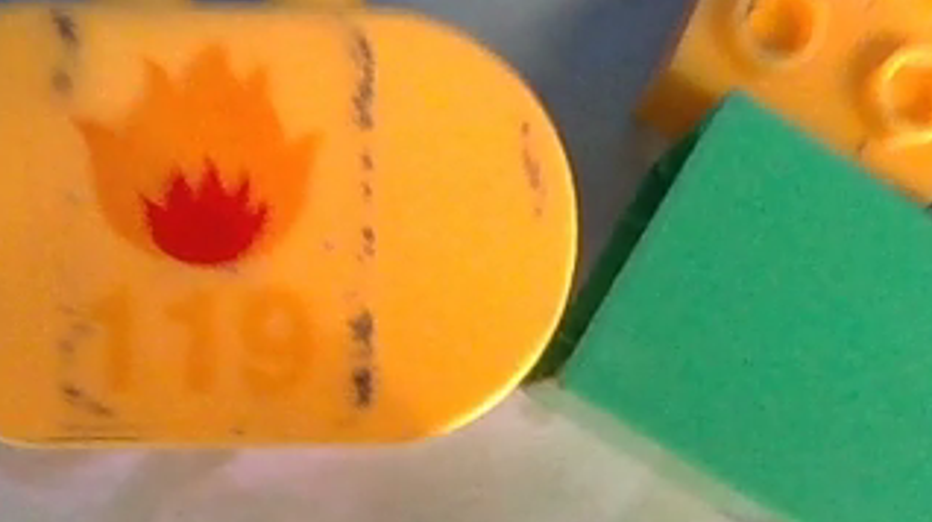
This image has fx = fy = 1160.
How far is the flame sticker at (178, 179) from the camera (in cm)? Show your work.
True size: about 1.7 cm
Edge pixels: (118, 229), (271, 102)
Size in pixels = sqrt((271 - 118)^2 + (229 - 102)^2) = 199 px
Distance = focal length * true size / size in pixels = 1160 * 1.7 / 199 = 9.9 cm
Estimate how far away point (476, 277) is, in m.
0.10
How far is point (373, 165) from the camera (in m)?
0.10
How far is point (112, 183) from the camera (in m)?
0.10
